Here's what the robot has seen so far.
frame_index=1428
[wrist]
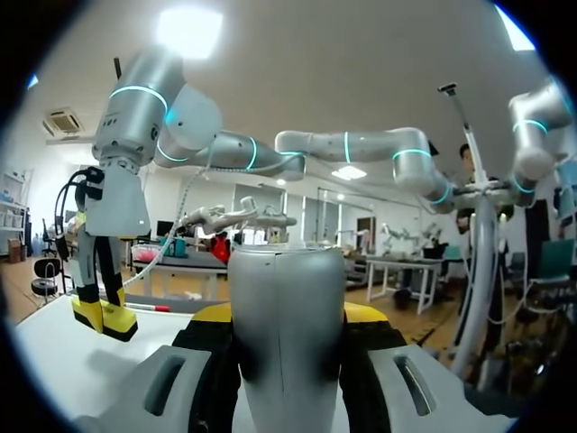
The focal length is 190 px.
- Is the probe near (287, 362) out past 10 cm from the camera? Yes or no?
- No
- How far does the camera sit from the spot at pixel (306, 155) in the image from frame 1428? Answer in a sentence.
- Along the camera's viewing axis, the spot at pixel (306, 155) in the image from frame 1428 is 57.2 cm out.
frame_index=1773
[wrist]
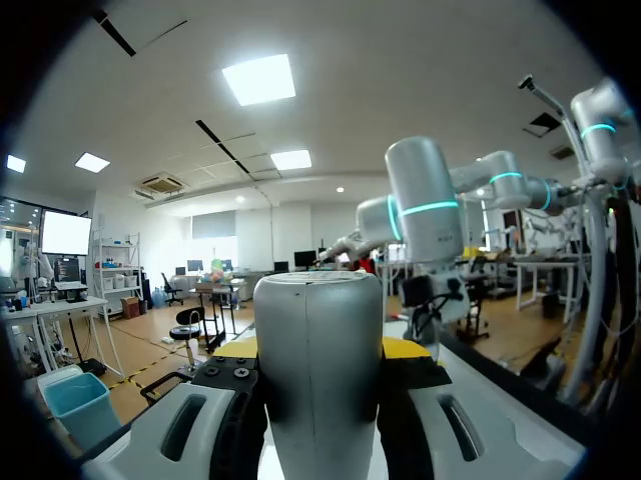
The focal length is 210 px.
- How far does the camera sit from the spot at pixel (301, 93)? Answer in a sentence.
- As far as I can tell, the spot at pixel (301, 93) is 172.9 cm from the camera.
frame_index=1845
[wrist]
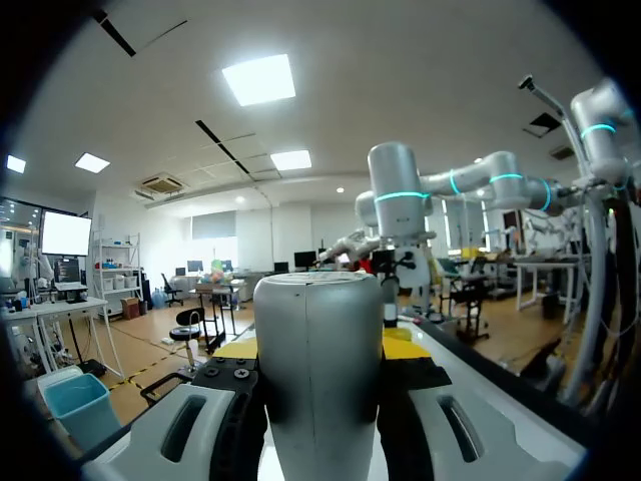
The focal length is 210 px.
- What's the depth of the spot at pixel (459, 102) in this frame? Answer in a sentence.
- The estimated depth of the spot at pixel (459, 102) from the camera is 164.9 cm.
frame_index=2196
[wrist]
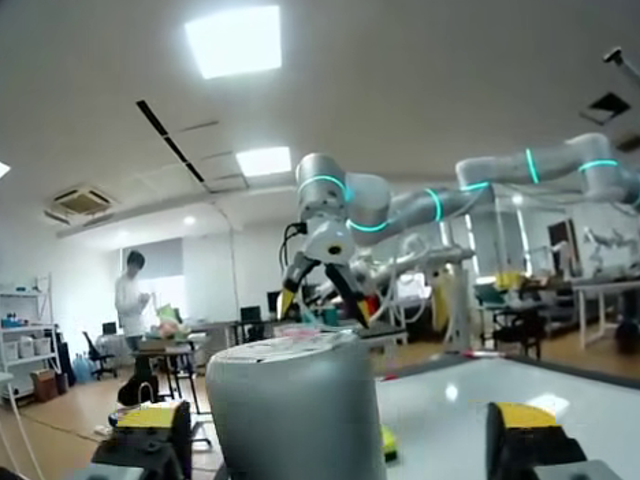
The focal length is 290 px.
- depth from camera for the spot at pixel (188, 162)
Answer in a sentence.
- In this image, the depth of the spot at pixel (188, 162) is roughly 299.8 cm.
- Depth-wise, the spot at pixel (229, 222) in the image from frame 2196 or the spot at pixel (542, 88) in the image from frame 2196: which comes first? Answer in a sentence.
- Out of the spot at pixel (229, 222) in the image from frame 2196 and the spot at pixel (542, 88) in the image from frame 2196, closest to the camera is the spot at pixel (542, 88) in the image from frame 2196.
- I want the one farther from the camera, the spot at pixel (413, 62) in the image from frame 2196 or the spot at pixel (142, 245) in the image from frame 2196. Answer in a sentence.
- Between the spot at pixel (413, 62) in the image from frame 2196 and the spot at pixel (142, 245) in the image from frame 2196, the more distant from the lens is the spot at pixel (142, 245) in the image from frame 2196.
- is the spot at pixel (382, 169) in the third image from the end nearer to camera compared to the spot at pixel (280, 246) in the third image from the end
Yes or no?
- Yes
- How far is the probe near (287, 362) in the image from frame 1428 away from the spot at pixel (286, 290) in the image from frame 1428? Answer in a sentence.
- The real-world distance between the probe near (287, 362) in the image from frame 1428 and the spot at pixel (286, 290) in the image from frame 1428 is approximately 3.3 cm.
